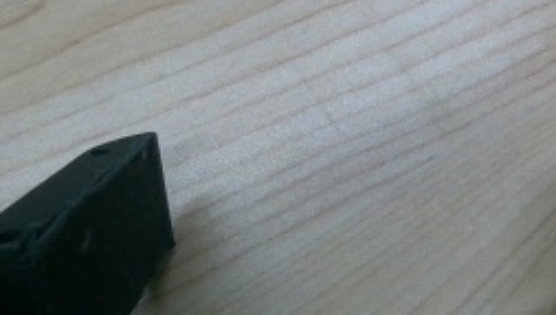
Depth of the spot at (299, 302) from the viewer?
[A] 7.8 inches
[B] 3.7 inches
B
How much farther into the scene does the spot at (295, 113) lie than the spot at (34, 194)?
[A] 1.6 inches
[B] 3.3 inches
A
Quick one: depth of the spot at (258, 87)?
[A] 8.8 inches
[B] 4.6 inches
B
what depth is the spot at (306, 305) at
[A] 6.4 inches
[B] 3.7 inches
B
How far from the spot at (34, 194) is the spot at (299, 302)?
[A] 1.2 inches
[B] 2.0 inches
B
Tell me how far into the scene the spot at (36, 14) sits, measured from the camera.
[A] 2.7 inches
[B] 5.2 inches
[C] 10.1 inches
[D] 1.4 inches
B
